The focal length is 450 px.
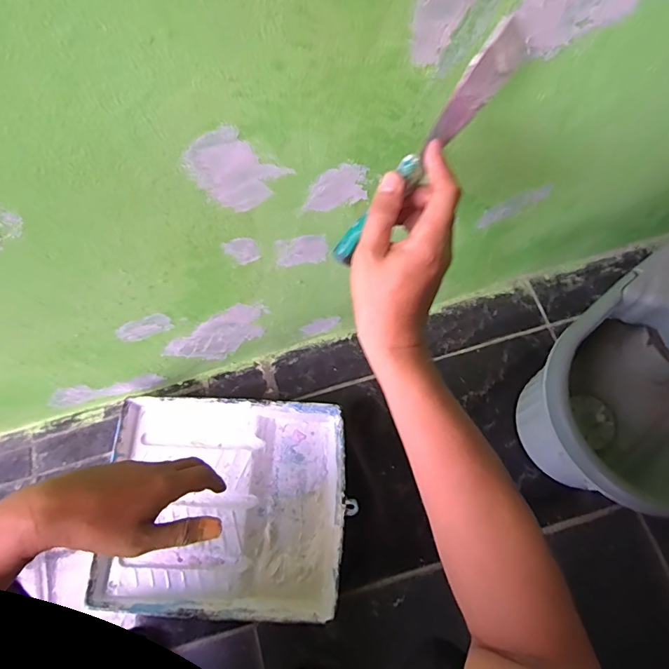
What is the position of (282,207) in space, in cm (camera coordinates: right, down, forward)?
(-5.0, -12.2, 43.1)

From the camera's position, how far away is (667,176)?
637 millimetres

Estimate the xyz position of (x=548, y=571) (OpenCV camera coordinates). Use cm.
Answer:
(14.3, 15.9, 30.2)

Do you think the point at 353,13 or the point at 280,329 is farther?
the point at 280,329

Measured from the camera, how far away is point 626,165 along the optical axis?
1.854 feet

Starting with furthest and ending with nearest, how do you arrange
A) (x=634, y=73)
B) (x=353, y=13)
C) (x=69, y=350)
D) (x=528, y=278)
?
(x=528, y=278)
(x=69, y=350)
(x=634, y=73)
(x=353, y=13)

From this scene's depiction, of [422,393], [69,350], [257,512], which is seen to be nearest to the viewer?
[422,393]

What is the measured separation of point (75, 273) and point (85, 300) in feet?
0.17

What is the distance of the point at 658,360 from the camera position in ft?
2.34

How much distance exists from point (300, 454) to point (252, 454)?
0.08m

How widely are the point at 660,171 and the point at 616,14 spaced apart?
0.36 m

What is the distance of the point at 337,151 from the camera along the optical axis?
1.275ft

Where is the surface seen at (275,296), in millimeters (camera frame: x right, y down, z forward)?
(-79, -50, 601)

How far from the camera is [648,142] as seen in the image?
531 millimetres

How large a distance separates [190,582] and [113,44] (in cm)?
64.9

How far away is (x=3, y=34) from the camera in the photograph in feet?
0.74

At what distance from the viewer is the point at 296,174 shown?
1.289ft

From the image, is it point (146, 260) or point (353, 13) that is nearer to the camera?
point (353, 13)

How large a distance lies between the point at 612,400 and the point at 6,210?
2.672 feet

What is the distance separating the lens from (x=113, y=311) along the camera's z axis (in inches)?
19.95

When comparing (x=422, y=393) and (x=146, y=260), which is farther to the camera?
(x=146, y=260)

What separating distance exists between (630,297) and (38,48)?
62.3 cm

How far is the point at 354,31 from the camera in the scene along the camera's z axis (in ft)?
0.95
